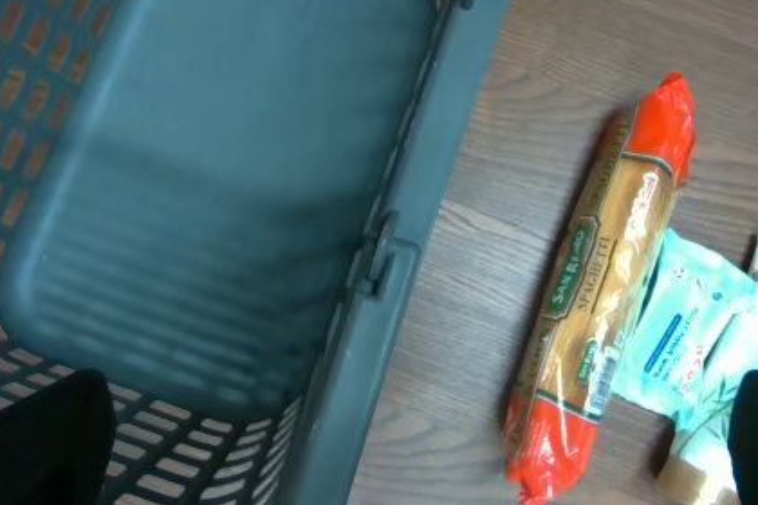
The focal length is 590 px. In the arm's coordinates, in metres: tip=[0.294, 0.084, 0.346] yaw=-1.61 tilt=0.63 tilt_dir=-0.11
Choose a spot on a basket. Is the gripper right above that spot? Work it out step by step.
Basket: at (163, 56)
Spot straight below the gripper: (386, 323)
Gap right in the picture ~ -0.172 m
Gap up in the picture ~ 0.197 m
Picture right, in the arm's axes = (cos(yaw), sin(yaw)) = (cos(-1.61), sin(-1.61)) = (-0.039, -0.999)
Picture up, in the arm's axes = (-sin(yaw), cos(yaw)) = (0.999, -0.039)
Move = gap right * picture right + gap up * picture up = -0.172 * (-0.039, -0.999) + 0.197 * (0.999, -0.039) = (0.204, 0.164) m
Target = tip + move = (0.294, 0.084) + (0.204, 0.164) = (0.498, 0.248) m
Distance to move = sqrt(0.204**2 + 0.164**2) = 0.262 m
Lined up (within 0.02 m)? 0.262 >= 0.02, so no
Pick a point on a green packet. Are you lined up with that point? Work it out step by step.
Green packet: at (701, 291)
Spot straight below the gripper: (386, 323)
Gap right in the picture ~ 0.228 m
Gap up in the picture ~ 0.025 m
Picture right, in the arm's axes = (cos(yaw), sin(yaw)) = (cos(-1.61), sin(-1.61)) = (-0.039, -0.999)
Picture up, in the arm's axes = (-sin(yaw), cos(yaw)) = (0.999, -0.039)
Move = gap right * picture right + gap up * picture up = 0.228 * (-0.039, -0.999) + 0.025 * (0.999, -0.039) = (0.016, -0.229) m
Target = tip + move = (0.294, 0.084) + (0.016, -0.229) = (0.310, -0.145) m
Distance to move = sqrt(0.016**2 + (-0.229)**2) = 0.230 m
Lined up (within 0.02 m)? 0.230 >= 0.02, so no
